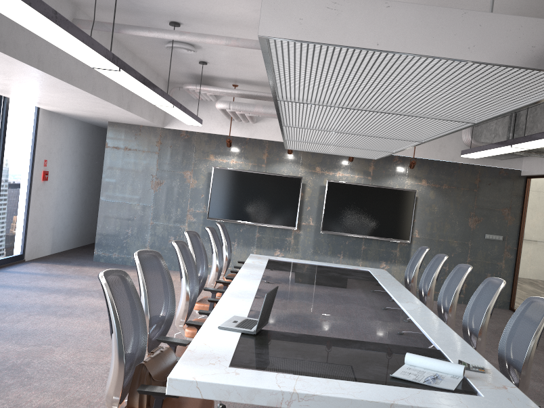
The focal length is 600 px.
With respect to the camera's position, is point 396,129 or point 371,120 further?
point 396,129

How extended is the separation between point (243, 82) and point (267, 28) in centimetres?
769

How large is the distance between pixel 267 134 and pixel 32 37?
5.77 metres

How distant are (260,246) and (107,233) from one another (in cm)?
277

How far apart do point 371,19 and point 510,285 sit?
956 centimetres

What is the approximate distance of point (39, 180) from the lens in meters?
10.4

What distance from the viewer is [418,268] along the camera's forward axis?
7694 mm

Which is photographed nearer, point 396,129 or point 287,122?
point 396,129

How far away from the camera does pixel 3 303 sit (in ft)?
23.4

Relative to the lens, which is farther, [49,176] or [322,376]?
[49,176]

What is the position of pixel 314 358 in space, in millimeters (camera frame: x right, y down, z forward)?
(250, 912, 3530)

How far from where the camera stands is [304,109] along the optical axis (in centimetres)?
440

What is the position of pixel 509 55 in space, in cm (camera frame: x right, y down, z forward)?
(91, -57, 228)

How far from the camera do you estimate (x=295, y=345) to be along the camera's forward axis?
12.4 feet

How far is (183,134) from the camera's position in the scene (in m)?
10.9

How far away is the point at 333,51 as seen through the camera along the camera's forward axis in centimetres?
249

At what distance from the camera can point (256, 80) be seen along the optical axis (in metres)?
9.46

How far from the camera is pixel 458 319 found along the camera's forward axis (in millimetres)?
9276

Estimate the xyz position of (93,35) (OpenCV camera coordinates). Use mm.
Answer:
(-2021, -1905, 6896)

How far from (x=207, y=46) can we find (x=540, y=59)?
5.69 metres

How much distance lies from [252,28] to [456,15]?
4.30m

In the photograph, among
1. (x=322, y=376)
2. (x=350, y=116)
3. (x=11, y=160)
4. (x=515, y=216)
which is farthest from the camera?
(x=515, y=216)

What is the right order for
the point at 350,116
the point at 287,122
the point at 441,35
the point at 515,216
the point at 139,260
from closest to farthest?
1. the point at 441,35
2. the point at 139,260
3. the point at 350,116
4. the point at 287,122
5. the point at 515,216
